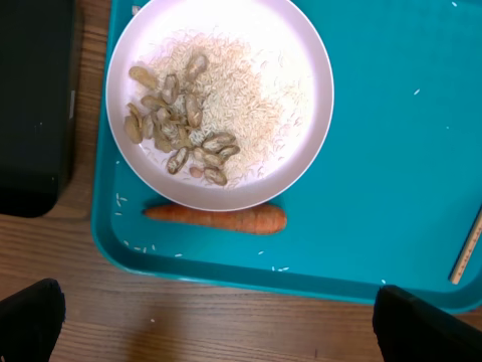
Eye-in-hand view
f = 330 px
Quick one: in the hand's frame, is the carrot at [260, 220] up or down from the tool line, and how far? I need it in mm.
You'd move 86 mm down.
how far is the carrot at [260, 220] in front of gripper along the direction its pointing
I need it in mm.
The carrot at [260, 220] is 174 mm ahead.
